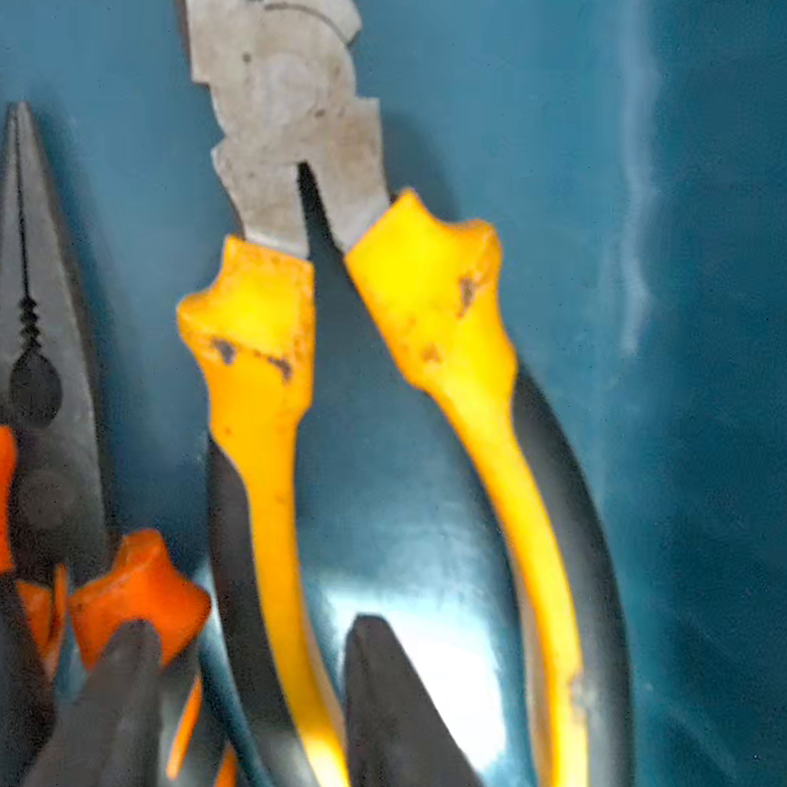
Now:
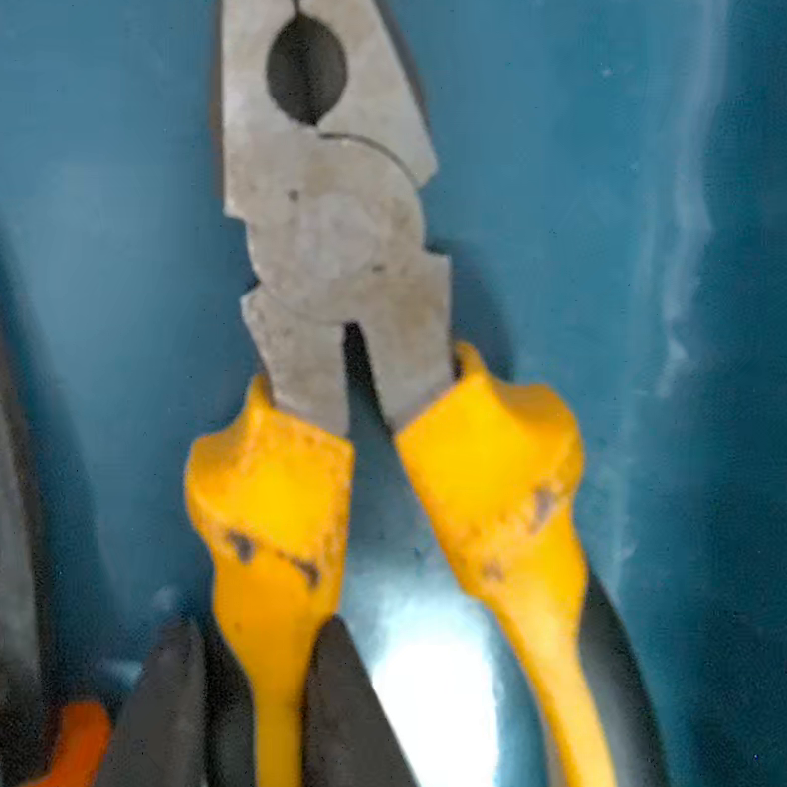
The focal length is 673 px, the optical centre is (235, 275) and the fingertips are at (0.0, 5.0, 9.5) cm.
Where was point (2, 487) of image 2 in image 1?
[63, 323]
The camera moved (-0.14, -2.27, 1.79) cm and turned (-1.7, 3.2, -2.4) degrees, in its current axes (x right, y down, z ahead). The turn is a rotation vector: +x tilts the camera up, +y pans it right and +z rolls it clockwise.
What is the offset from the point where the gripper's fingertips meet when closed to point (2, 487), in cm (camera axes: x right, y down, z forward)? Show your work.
In image 1: (63, 323)
Lens distortion: small
Without the rotation = (63, 323) rotated by (1.7, -3.2, 2.4) degrees = (21, 295)
Shift in y = 295 - 487 = -192 px
Pixels from centre = 295 - 275 = 20 px
Depth = (focal length · move down - pixels from centre · move ahead) / shift = (673 · (-2.27) - 20 · 1.79) / (-192) = (-1527.71 - 35.8) / (-192) = -1563.51 / (-192) = 8.1 cm
Right of the camera ≈ -2.8 cm
Down from the camera ≈ 2.4 cm
Offset = (right, down, depth) - fingertips = (-2.8, 2.4, 8.1) - (0.0, 5.0, 9.5) = (-2.8, -2.6, -1.4) cm
Between the fingers? no
